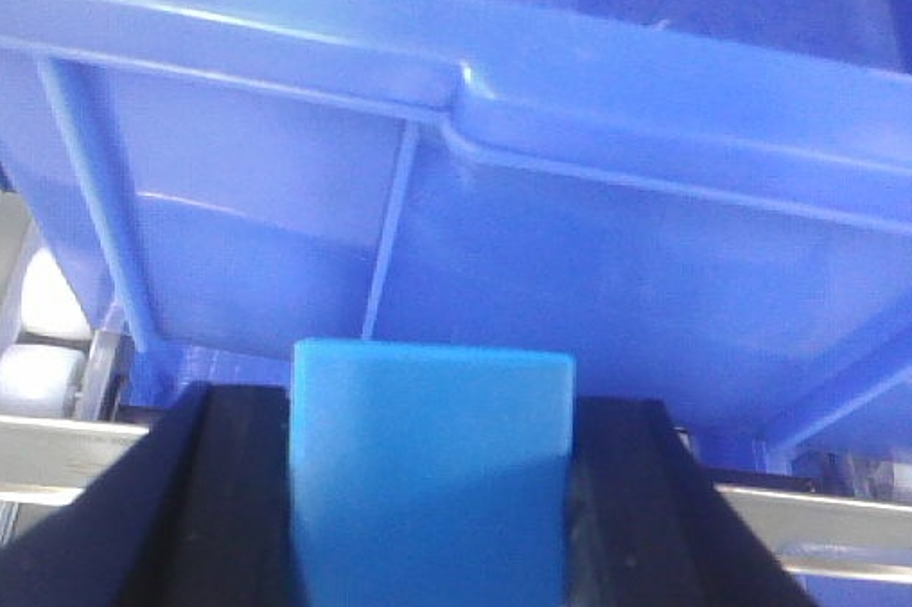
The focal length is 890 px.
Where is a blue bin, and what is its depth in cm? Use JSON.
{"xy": [659, 130], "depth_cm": 14.1}
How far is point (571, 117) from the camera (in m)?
0.14
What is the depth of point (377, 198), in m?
0.20
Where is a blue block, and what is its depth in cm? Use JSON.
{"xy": [431, 449], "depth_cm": 10.3}
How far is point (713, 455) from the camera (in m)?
0.31
